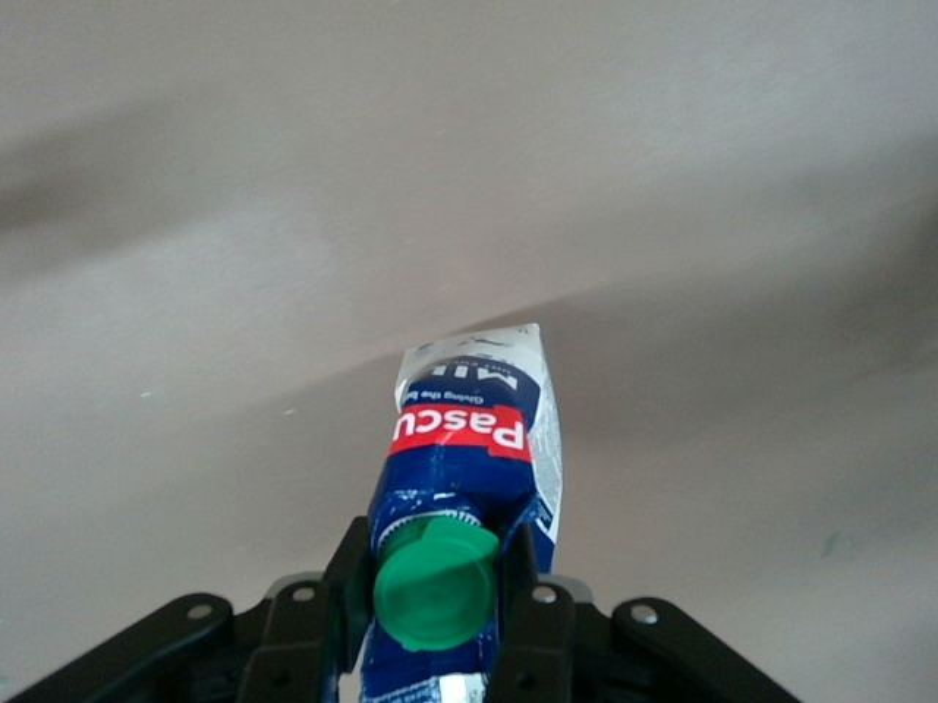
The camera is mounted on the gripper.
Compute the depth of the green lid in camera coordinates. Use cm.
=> roughly 13.4 centimeters
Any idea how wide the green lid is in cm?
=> roughly 2.8 centimeters
